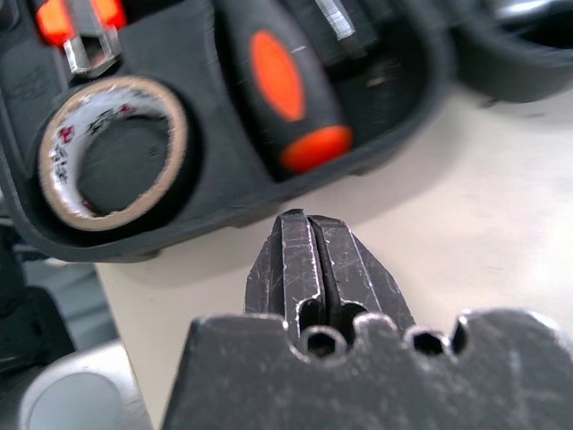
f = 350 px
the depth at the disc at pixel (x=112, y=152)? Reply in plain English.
Around 0.129 meters.
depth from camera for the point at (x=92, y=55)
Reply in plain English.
0.134 meters.
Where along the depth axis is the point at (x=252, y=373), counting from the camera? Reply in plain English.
About 0.046 meters from the camera.
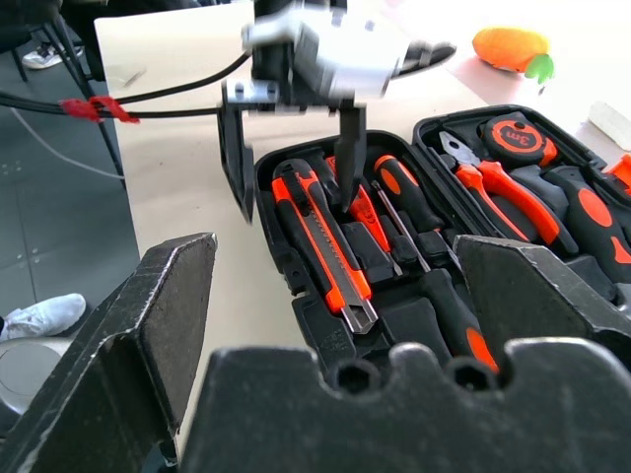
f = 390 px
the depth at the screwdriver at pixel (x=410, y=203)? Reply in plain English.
Around 0.295 meters.
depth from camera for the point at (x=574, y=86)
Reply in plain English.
0.419 meters.
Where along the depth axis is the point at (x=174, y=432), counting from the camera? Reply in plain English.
About 0.068 meters from the camera.
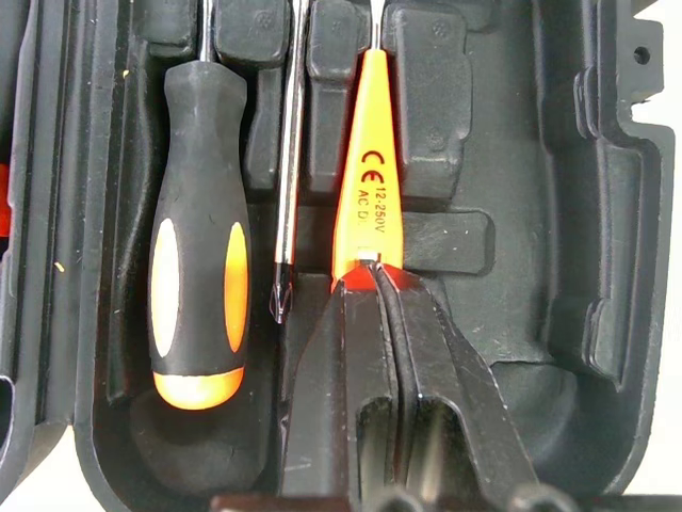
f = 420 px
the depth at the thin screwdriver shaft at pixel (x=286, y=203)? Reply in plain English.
Around 0.103 meters.
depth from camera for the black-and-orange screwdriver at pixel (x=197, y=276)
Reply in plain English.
0.092 meters.
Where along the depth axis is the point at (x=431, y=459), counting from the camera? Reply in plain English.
About 0.061 meters from the camera.
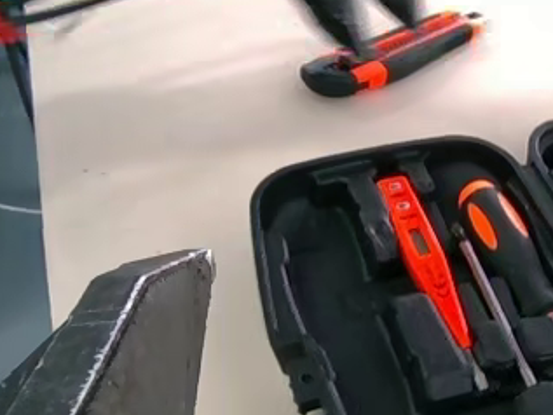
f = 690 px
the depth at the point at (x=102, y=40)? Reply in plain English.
Around 0.463 meters.
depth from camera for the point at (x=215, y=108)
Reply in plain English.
0.409 meters.
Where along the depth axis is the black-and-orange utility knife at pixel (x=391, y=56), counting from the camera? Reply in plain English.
About 0.418 meters from the camera.
